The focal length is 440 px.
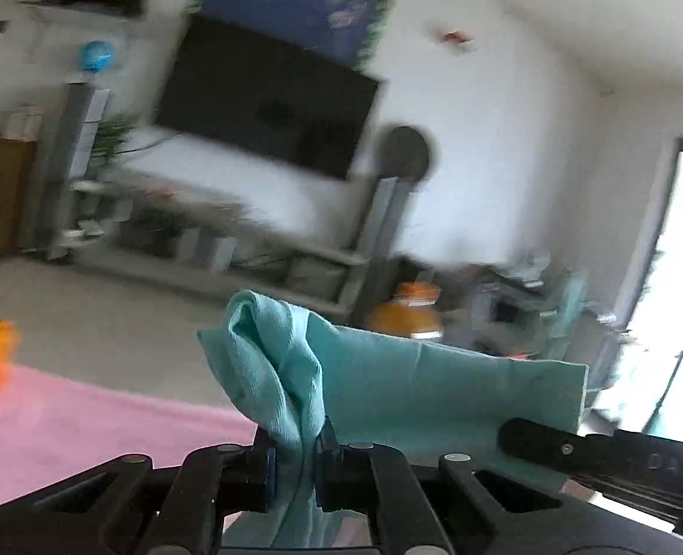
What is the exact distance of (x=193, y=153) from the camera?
2.273 metres

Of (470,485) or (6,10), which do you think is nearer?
(470,485)

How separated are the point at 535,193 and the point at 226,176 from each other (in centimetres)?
218.5

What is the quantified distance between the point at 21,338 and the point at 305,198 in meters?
1.710

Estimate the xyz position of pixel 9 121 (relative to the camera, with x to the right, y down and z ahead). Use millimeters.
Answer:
(-1635, -853, 1658)

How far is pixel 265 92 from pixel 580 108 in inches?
97.90

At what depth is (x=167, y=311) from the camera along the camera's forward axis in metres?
2.010

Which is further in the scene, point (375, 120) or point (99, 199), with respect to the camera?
point (375, 120)

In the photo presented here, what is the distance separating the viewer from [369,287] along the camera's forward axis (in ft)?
8.518

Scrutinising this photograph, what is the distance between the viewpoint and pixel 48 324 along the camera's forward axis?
1394 mm

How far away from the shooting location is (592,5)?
2118mm

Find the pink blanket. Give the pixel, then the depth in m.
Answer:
(60,439), 0.415 m

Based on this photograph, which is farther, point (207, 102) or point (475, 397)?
point (207, 102)

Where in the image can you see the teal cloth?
(416, 380)

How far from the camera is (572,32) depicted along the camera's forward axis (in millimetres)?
2559

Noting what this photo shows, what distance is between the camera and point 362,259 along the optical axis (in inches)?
96.31

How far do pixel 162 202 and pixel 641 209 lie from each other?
3154mm

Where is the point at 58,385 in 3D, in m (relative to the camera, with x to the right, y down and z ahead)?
(-0.395, 0.144, 0.511)

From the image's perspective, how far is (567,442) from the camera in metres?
0.173
